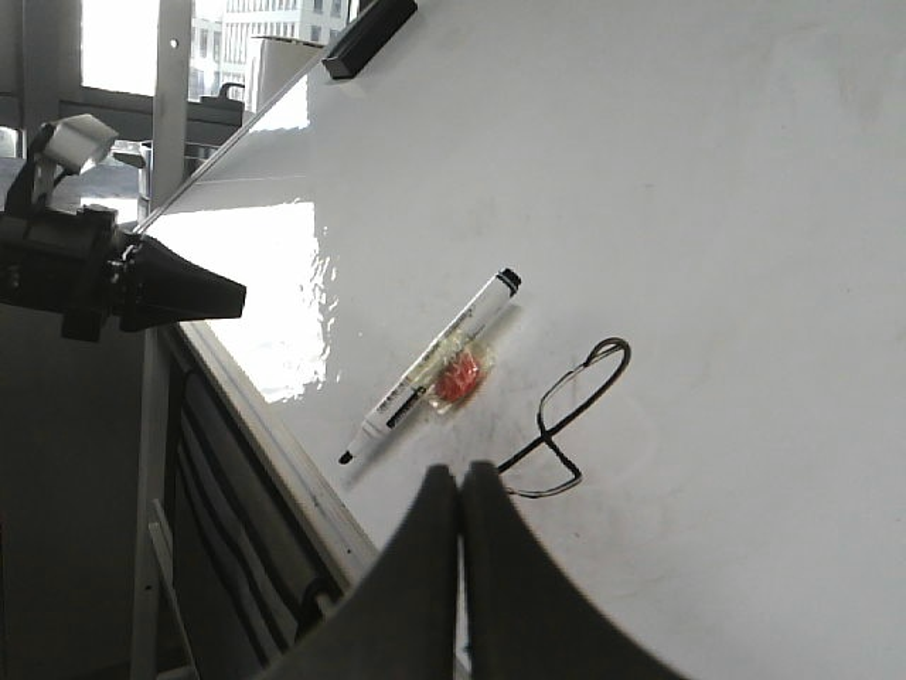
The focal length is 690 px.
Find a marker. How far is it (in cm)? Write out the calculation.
Position in the image: (496, 293)
Endpoints: (341, 463), (515, 273)
Span in pixels = √((515 - 341)² + (463 - 273)²) = 258 px
Actual span ≈ 13.9 cm
Depth = focal length × actual span / span in pixels = 690 × 13.9 / 258 = 37.2 cm
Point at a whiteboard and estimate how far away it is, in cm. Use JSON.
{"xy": [684, 173], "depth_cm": 39.2}
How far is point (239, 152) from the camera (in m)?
0.884
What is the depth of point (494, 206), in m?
0.480
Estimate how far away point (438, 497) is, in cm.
9.7
